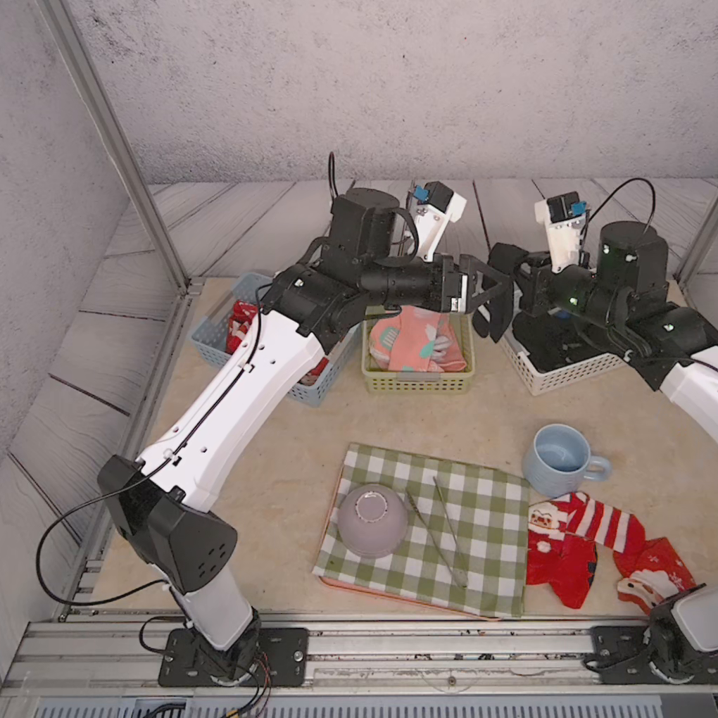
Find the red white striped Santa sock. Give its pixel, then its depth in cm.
(587, 518), 86.9 cm
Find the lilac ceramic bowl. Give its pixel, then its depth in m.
(373, 517), 0.810 m
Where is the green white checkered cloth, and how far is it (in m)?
(464, 547), 0.841 m
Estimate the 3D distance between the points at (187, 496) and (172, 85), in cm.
78.3
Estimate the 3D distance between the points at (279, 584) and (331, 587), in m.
0.08
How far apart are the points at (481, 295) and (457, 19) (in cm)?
51.5
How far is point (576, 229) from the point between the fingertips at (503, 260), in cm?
13.2
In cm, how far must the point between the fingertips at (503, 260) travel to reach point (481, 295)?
15.3
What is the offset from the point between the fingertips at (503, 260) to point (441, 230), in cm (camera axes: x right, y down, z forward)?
-9.7, -2.0, -13.7
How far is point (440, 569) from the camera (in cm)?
81.8
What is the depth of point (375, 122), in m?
0.99
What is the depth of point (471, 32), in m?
0.87
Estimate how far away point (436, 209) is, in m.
0.60
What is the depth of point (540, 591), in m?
0.80
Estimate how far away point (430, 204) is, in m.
0.60
